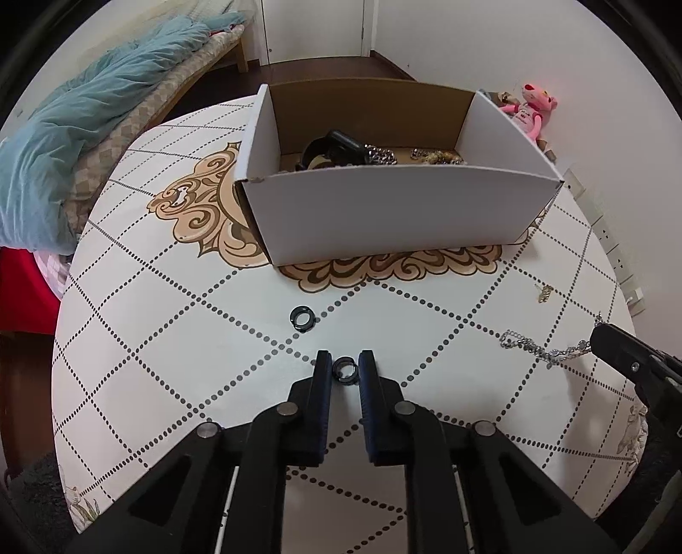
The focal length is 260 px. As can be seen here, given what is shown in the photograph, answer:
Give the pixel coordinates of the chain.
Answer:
(537, 347)

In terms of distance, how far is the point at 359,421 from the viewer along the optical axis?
12.0cm

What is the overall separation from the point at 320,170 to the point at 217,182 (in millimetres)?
147

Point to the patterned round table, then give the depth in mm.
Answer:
[162, 341], 134 mm

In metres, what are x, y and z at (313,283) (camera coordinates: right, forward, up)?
(-0.017, 0.153, 0.004)

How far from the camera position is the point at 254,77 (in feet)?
4.42

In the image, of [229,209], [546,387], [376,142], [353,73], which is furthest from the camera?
[353,73]

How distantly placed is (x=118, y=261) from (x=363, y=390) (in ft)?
0.70

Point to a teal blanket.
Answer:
(85, 128)

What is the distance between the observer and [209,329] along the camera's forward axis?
0.455 ft

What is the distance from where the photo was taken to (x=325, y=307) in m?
0.15

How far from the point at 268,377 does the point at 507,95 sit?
1.03 m

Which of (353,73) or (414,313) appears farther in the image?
(353,73)

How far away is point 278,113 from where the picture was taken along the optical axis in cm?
16.5

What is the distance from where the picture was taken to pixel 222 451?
0.06 metres

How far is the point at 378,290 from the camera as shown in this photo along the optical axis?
0.15m

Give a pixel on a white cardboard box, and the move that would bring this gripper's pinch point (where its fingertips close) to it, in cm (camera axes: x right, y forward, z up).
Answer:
(384, 213), offset (2.1, -0.6, 7.2)

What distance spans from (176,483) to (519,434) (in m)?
0.17

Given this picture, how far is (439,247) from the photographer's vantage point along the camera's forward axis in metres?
0.16

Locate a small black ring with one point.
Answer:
(344,370)

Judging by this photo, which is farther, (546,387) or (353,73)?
(353,73)

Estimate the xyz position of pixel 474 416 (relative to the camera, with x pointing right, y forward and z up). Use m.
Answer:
(0.073, 0.120, -0.070)
